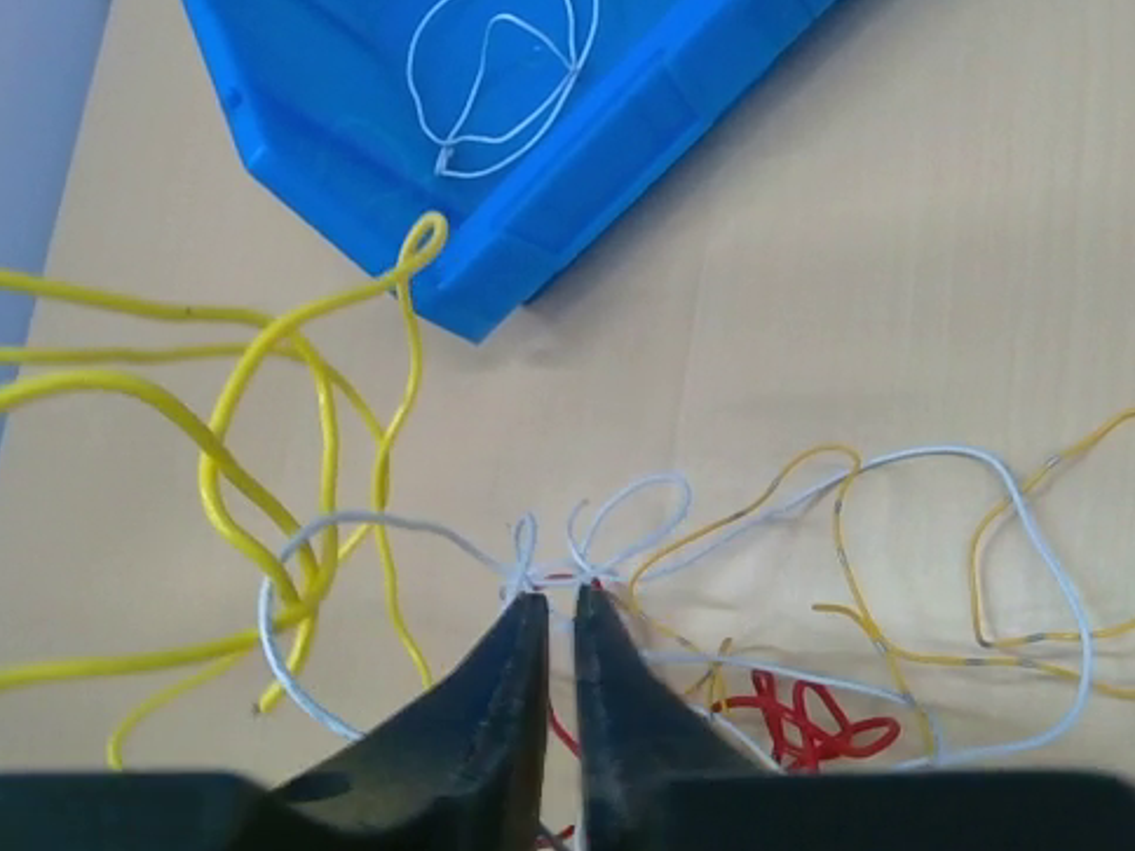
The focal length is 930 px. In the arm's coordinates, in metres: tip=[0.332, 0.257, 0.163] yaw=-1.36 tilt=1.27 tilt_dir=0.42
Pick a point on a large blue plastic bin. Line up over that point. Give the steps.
Large blue plastic bin: pixel (306, 12)
Spot straight below the gripper: (860, 692)
Offset right in the picture ≈ -0.183 m
Offset up in the picture ≈ 0.291 m
Picture right, in the arm's axes = (cos(yaw), sin(yaw)) = (cos(-1.36), sin(-1.36)) = (0.209, -0.978)
Picture up, in the arm's axes = (-sin(yaw), cos(yaw)) = (0.978, 0.209)
Move = offset right × picture right + offset up × picture up = -0.183 × (0.209, -0.978) + 0.291 × (0.978, 0.209) = (0.246, 0.240) m
Goal = tip + move = (0.332, 0.257) + (0.246, 0.240) = (0.578, 0.497) m
Distance to move = √(0.246² + 0.240²) = 0.344 m
Lined up before the move (within 0.02 m)? 0.344 ≥ 0.02, so no
